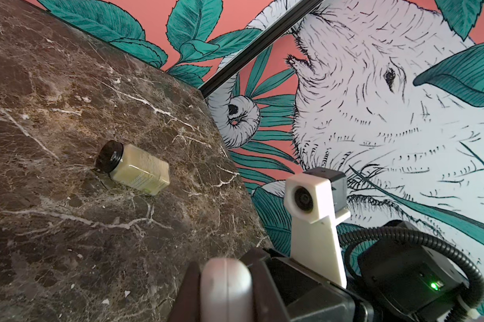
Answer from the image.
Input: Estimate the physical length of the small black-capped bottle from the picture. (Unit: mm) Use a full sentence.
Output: Lengthwise, the small black-capped bottle comes in at around 109 millimeters.
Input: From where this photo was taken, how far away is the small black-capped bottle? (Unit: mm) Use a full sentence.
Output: Seen from the camera, the small black-capped bottle lies at a depth of 378 millimeters.
